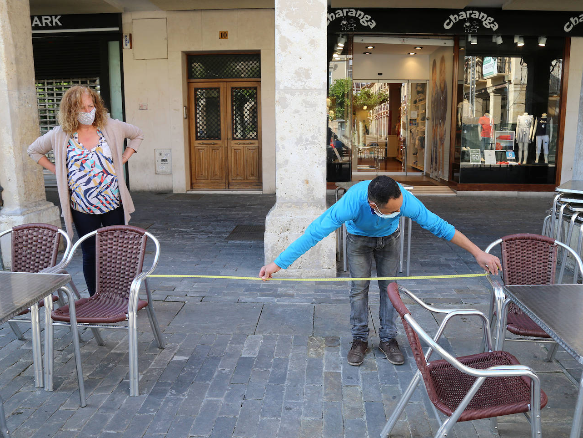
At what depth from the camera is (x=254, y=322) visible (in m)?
4.28

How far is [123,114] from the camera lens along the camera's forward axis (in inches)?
456

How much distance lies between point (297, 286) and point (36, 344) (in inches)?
104

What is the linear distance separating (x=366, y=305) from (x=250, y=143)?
857 centimetres

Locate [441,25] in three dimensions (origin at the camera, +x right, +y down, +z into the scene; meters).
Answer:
(3.17, -4.07, 10.80)

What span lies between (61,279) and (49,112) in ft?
34.1

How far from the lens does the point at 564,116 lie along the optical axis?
1121 cm

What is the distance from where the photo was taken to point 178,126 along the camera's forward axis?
1136 cm

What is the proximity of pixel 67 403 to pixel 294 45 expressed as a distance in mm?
3807

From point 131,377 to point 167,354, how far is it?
572mm

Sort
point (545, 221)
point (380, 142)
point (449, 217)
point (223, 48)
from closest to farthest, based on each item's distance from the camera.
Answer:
point (545, 221) < point (449, 217) < point (223, 48) < point (380, 142)

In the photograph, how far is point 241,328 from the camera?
164 inches

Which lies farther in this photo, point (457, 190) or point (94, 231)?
point (457, 190)

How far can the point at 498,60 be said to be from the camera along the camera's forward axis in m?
11.2

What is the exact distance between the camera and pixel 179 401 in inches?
122

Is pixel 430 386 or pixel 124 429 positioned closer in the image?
pixel 430 386

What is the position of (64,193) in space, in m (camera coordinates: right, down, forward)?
(-1.79, -0.20, 4.03)

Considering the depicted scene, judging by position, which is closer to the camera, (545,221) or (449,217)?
(545,221)

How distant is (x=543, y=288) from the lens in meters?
2.86

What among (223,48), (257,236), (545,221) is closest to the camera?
(545,221)

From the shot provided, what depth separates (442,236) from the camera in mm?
3035

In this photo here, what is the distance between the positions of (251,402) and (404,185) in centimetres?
298

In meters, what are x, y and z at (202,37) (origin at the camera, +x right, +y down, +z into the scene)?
(-1.92, -3.92, 11.05)
